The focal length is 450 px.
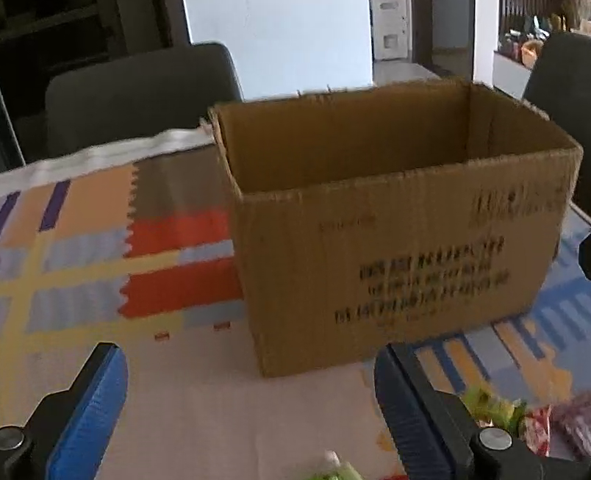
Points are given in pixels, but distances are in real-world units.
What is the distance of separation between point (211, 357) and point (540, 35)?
8.351 ft

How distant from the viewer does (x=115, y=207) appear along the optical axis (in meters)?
0.53

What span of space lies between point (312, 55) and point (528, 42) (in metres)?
1.39

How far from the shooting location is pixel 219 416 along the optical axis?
0.956 ft

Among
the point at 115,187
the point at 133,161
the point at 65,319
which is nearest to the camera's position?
the point at 65,319

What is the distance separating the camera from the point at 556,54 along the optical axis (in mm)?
739

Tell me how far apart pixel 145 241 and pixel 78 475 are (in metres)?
0.41

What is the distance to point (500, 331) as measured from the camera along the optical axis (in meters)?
0.33

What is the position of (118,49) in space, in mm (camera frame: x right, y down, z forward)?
(-644, -711, 1481)

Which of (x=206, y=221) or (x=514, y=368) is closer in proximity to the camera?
(x=514, y=368)

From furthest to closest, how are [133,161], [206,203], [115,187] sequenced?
[133,161]
[115,187]
[206,203]

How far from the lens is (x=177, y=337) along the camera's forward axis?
35.3 centimetres

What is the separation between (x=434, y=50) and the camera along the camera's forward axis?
3439 millimetres

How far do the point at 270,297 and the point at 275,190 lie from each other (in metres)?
0.14

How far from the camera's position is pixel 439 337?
0.33 metres

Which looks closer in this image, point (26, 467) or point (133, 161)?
point (26, 467)

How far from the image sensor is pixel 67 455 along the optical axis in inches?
2.75

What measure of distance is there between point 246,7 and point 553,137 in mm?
1238

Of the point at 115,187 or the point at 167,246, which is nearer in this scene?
the point at 167,246

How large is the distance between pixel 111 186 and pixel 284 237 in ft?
1.36

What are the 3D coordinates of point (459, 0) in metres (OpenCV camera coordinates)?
(1.344, -1.871, 3.055)

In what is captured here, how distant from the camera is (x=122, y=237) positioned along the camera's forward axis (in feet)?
1.55

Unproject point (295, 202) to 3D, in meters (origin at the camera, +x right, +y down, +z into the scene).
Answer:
(0.000, -0.019, 0.227)
